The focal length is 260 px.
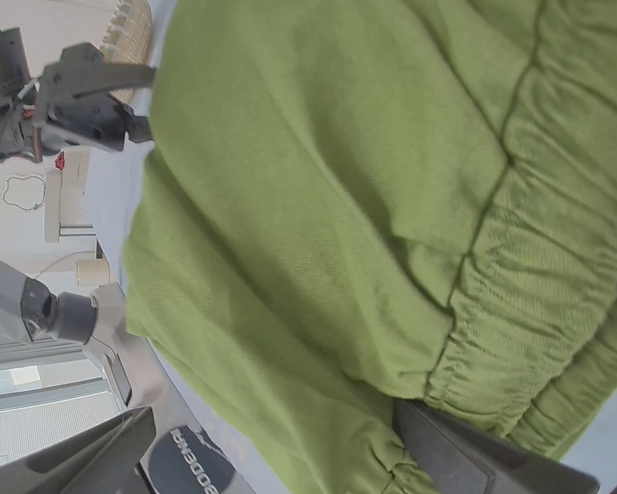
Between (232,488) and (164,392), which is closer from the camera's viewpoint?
(232,488)

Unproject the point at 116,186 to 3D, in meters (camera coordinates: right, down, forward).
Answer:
(-0.337, -0.120, 0.384)

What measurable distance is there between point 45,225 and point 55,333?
337.4 centimetres

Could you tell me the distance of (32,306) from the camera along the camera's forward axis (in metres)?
0.239

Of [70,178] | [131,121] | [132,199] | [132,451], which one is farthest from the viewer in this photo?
[70,178]

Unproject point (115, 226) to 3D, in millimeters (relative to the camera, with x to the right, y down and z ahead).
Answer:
(-330, -46, 374)

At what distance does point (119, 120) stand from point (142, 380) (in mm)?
287

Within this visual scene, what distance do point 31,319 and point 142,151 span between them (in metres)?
0.300

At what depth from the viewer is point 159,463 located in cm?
14.5

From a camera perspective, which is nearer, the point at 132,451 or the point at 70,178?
the point at 132,451

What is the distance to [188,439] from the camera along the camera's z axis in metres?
0.175

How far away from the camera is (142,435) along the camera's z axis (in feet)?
0.201

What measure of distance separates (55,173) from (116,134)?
11.653ft

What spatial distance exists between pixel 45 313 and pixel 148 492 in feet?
1.076

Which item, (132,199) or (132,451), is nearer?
(132,451)

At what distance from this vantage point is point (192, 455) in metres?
0.161

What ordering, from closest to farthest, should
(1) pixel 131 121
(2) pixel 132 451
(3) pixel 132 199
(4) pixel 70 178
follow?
(2) pixel 132 451, (1) pixel 131 121, (3) pixel 132 199, (4) pixel 70 178

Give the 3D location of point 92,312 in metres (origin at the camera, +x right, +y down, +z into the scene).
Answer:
(-0.347, 0.097, 0.317)

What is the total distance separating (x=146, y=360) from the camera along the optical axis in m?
0.255

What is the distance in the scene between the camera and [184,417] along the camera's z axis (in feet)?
0.636

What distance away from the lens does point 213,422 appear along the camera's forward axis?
0.172 metres

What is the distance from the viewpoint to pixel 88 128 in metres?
0.158

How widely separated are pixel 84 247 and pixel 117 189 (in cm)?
354.7
